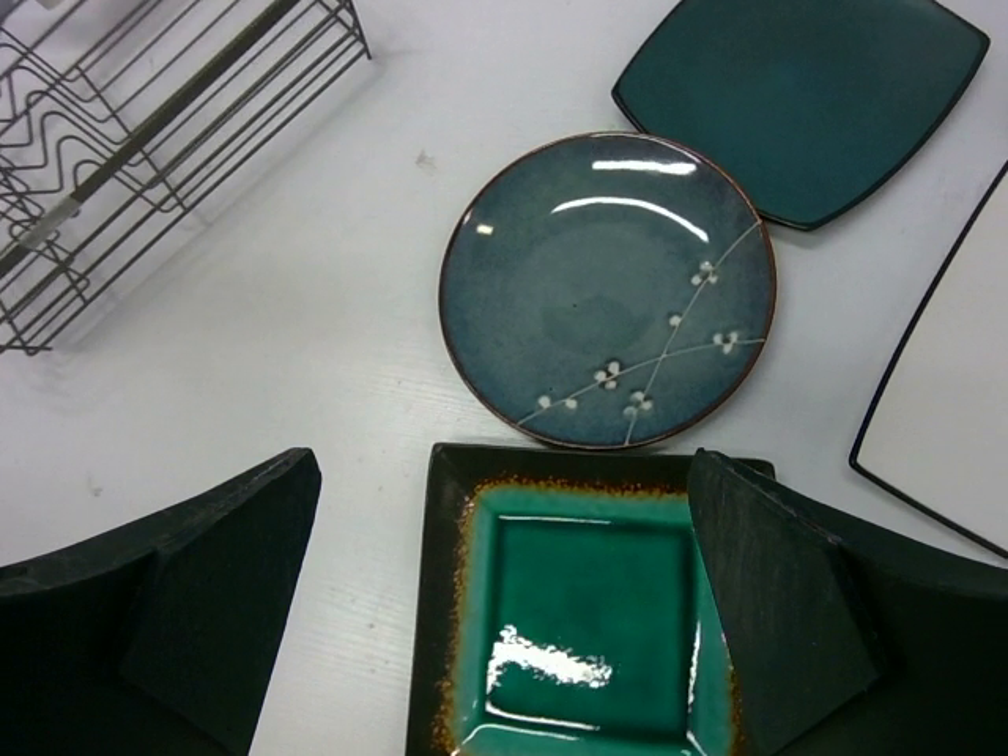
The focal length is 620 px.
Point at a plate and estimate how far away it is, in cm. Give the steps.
Location: (610, 279)
Edges: (440, 291), (775, 291)
Span in pixels = 775 - 440 = 335 px
Actual span: about 21.1 cm
Distance = focal length * actual span / span in pixels = 620 * 21.1 / 335 = 39.1 cm
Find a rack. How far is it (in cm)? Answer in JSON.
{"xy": [137, 103], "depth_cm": 53.3}
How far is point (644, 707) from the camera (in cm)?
34.9
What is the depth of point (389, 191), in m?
0.47
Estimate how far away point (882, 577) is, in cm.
7.2
